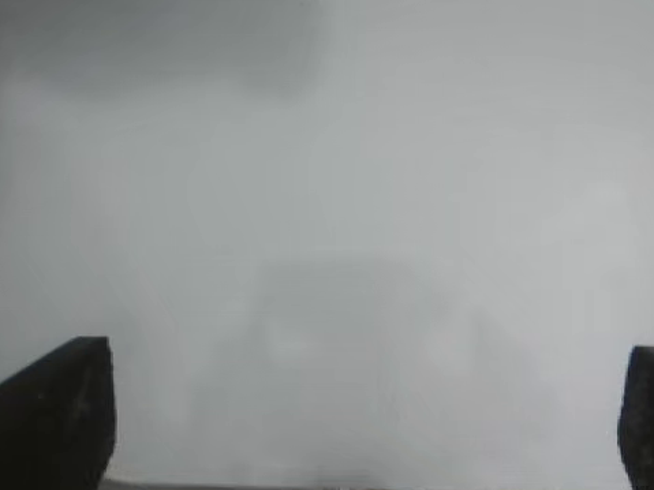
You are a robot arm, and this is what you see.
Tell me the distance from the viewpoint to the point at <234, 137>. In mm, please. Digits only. 310
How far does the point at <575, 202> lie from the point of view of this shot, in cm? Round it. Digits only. 31
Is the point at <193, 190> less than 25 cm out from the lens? no
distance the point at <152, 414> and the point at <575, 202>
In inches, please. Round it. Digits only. 9
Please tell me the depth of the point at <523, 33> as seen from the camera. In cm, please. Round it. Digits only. 29
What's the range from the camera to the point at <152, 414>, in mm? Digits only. 343
